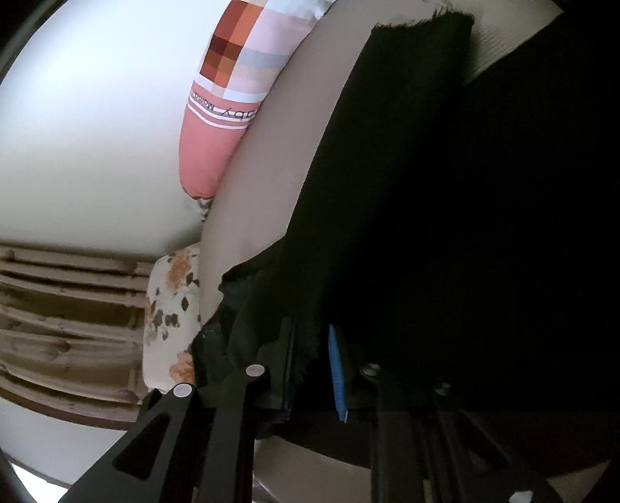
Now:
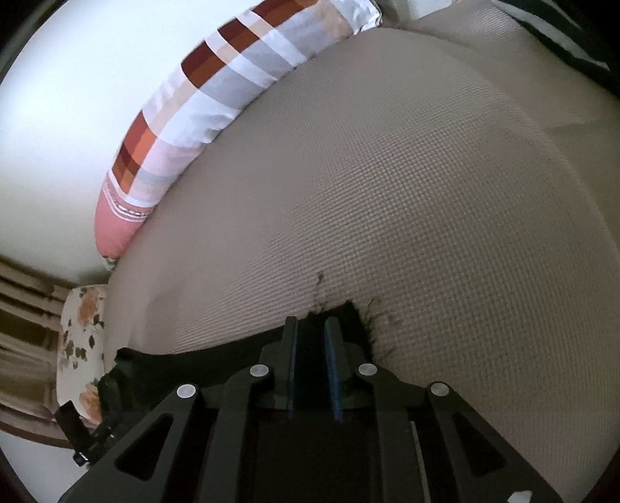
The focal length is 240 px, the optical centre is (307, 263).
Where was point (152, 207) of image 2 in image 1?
[257, 104]
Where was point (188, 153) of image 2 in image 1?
[301, 26]
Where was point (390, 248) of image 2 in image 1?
out of view
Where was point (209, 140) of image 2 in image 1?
[321, 13]
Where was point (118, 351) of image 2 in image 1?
[224, 276]
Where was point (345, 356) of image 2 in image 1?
on the gripper
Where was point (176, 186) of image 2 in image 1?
[290, 65]
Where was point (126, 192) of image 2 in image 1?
[224, 85]
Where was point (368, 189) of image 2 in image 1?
out of view
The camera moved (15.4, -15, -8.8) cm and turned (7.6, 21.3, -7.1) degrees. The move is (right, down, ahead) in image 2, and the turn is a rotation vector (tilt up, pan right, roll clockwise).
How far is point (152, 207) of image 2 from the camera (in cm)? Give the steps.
In image 1: (257, 104)
Lens distortion: too large to triangulate
Depth by eye ≈ 45.3 cm
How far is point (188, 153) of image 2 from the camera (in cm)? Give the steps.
In image 1: (301, 26)
Lens distortion: too large to triangulate
Depth by eye ≈ 36.0 cm
